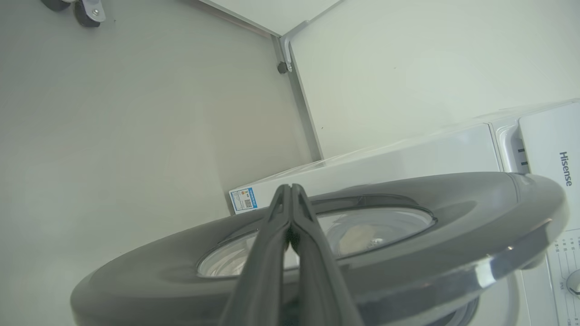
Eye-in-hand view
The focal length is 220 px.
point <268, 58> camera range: 125.4 centimetres
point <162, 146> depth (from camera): 64.1 centimetres
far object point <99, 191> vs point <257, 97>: Point <257, 97>
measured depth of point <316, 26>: 110.3 centimetres
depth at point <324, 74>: 112.3 centimetres
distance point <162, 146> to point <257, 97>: 53.7 centimetres
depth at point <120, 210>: 51.5 centimetres
